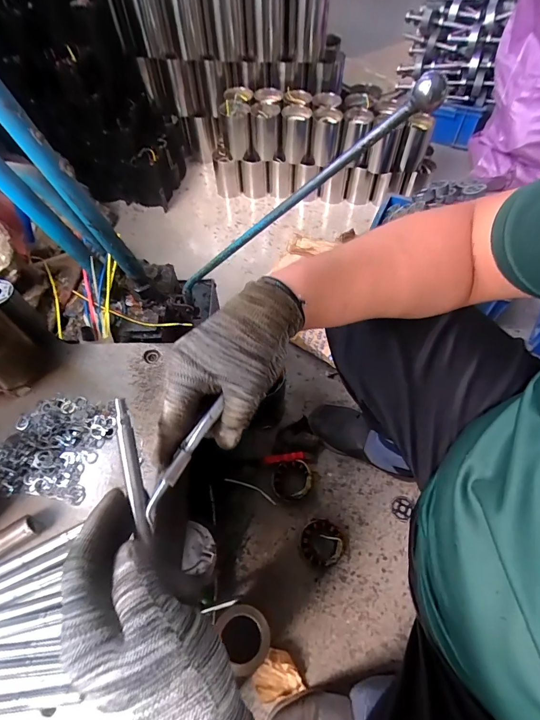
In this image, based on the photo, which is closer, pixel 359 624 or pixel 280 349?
pixel 280 349

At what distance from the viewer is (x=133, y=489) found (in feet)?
0.85

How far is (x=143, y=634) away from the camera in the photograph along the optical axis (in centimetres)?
19.4

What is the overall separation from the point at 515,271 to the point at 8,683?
53.2 centimetres

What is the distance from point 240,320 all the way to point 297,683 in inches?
26.46

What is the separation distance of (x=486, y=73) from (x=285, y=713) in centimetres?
183.0

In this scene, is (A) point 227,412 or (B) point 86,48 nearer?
(A) point 227,412

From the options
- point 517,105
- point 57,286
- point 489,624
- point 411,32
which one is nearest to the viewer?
point 489,624

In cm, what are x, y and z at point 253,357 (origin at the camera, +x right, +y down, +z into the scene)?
(-1.2, -0.2, 28.0)

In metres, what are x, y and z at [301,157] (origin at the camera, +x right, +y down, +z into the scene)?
(0.103, -0.652, 1.218)

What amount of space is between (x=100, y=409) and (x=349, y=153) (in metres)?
0.38

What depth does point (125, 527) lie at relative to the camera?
24.8 centimetres

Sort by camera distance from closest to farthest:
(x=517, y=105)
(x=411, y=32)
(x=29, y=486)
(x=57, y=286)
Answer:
(x=29, y=486) < (x=57, y=286) < (x=517, y=105) < (x=411, y=32)

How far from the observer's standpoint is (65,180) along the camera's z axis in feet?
1.42

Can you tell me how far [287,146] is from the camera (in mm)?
1226

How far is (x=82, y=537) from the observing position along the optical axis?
0.23 metres

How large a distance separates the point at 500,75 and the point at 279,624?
1647 millimetres

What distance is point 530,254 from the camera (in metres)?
0.30

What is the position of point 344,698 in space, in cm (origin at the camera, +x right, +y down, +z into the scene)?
(11.8, 53.9, 56.7)

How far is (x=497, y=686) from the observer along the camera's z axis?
10.87 inches

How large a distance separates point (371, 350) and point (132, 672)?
1.310 feet

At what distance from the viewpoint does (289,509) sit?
2.526ft

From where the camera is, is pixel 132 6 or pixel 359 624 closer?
pixel 359 624
